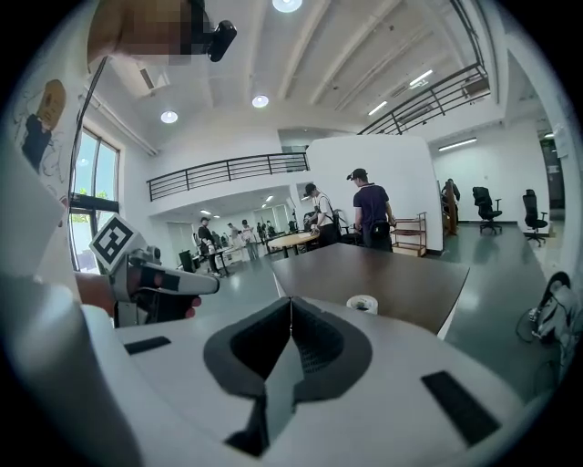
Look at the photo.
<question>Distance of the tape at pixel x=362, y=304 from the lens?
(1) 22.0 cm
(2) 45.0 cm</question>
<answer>(2) 45.0 cm</answer>
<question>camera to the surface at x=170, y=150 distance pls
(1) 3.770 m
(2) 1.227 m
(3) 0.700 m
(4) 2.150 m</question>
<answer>(1) 3.770 m</answer>
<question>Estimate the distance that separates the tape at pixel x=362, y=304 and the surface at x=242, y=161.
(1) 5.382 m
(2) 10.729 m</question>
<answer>(1) 5.382 m</answer>
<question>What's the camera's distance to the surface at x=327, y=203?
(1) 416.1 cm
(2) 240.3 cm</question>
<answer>(2) 240.3 cm</answer>
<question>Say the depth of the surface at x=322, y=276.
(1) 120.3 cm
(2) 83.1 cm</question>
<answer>(2) 83.1 cm</answer>
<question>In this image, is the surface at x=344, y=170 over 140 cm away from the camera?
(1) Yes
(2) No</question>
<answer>(1) Yes</answer>
